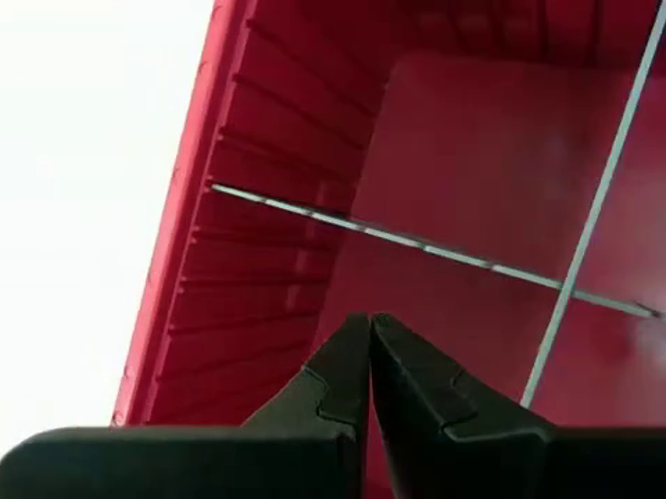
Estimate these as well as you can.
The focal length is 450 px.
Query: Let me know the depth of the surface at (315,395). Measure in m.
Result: 0.065
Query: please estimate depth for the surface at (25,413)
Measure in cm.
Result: 63.1
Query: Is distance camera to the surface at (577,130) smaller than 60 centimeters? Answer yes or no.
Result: yes
